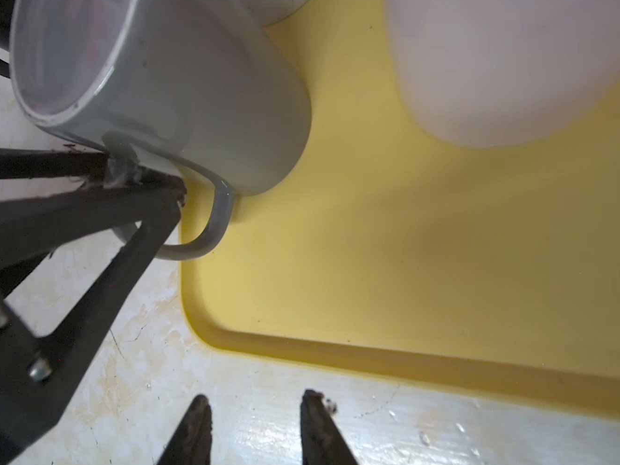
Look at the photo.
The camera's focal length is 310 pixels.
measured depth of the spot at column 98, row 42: 7.9 centimetres.
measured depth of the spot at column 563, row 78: 10.0 centimetres.
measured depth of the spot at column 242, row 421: 18.5 centimetres.
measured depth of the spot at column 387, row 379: 14.6 centimetres.
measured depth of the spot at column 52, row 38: 9.3 centimetres.
